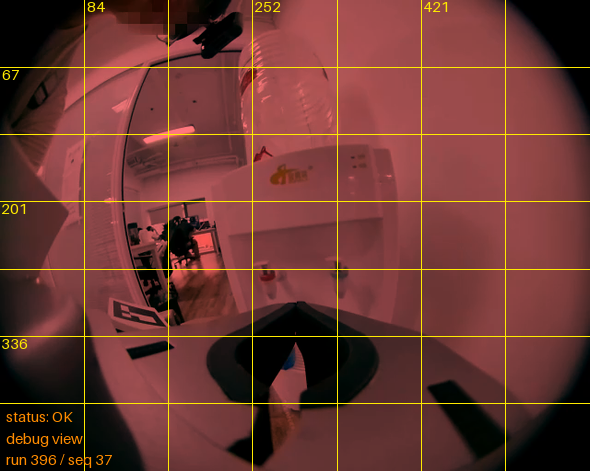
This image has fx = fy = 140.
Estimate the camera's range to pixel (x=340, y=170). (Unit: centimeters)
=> 17.0
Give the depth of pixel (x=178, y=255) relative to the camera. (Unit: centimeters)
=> 281.1
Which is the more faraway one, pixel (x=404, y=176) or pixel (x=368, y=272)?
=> pixel (x=404, y=176)
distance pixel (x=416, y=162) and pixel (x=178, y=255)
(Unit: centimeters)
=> 408.1
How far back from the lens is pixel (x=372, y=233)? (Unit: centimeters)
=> 19.4
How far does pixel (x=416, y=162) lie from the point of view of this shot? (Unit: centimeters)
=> 23.4
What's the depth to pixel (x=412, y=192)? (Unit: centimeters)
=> 26.5
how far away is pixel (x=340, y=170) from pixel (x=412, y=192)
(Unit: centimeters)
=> 23.8
